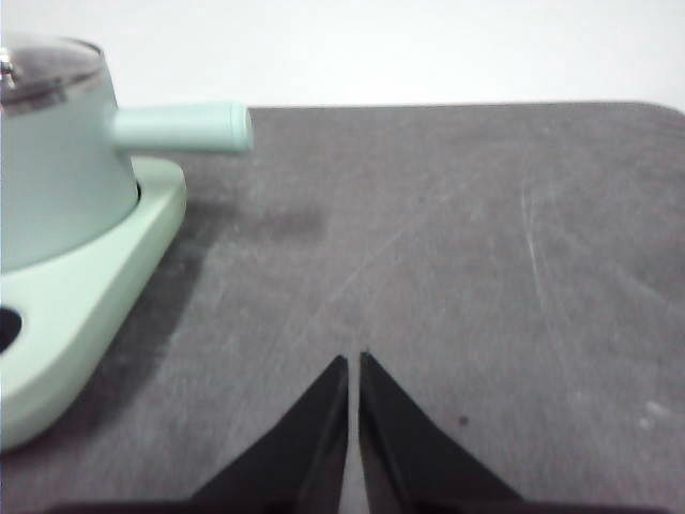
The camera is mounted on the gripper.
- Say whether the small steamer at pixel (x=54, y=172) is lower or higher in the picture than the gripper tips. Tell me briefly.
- In the picture, the small steamer at pixel (x=54, y=172) appears higher than the gripper tips.
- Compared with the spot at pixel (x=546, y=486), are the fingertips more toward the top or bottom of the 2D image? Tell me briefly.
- The fingertips are nearer the top of the 2D image than the spot at pixel (x=546, y=486).
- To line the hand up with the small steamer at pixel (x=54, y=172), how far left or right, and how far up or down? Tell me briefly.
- I'd say 15.9 centimetres left and 2.0 centimetres up.
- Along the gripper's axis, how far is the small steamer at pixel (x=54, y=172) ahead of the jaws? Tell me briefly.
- About 15.3 centimetres.
